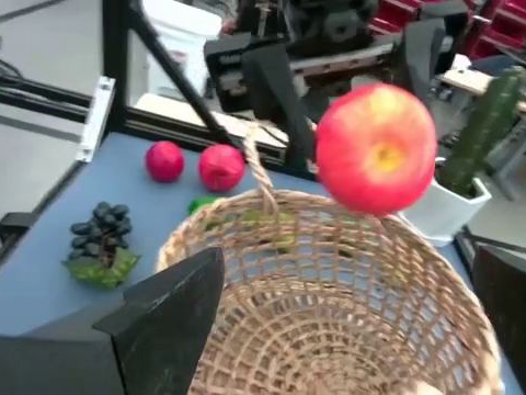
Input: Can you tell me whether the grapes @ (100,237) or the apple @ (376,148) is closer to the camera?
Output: The apple, I think.
